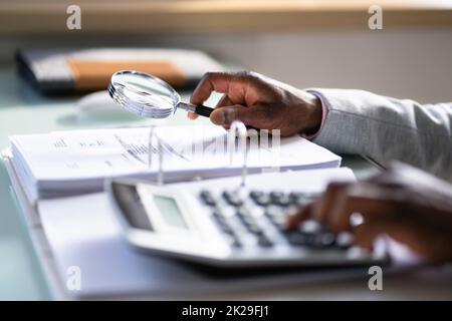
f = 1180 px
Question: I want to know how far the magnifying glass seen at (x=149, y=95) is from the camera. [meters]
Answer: About 1.213 meters.

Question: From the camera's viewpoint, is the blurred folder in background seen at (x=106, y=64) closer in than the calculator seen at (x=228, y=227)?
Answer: No.

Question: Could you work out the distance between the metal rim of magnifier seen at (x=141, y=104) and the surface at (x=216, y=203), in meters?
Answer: About 0.295 meters.

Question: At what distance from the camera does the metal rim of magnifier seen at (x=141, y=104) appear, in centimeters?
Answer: About 120.3 centimeters.

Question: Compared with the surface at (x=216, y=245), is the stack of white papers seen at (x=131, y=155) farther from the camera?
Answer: Yes.

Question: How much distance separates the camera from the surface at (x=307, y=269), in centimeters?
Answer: About 88.7 centimeters.

